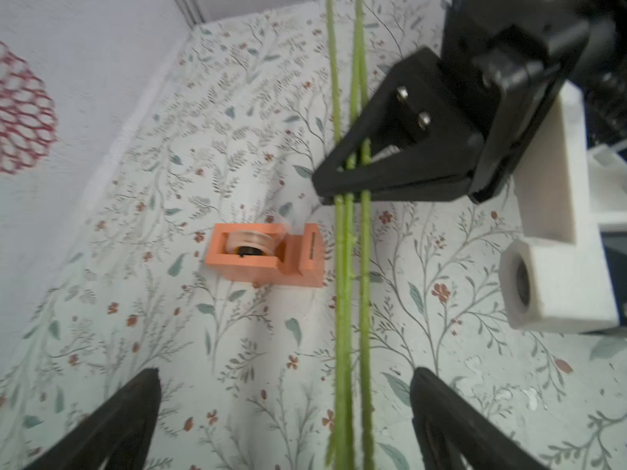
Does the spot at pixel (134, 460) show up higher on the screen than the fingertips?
No
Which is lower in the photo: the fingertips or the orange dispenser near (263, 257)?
The fingertips
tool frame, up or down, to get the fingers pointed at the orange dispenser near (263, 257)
Down
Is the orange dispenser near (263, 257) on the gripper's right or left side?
Left
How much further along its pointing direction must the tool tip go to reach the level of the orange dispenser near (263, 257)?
Approximately 14.7 centimetres
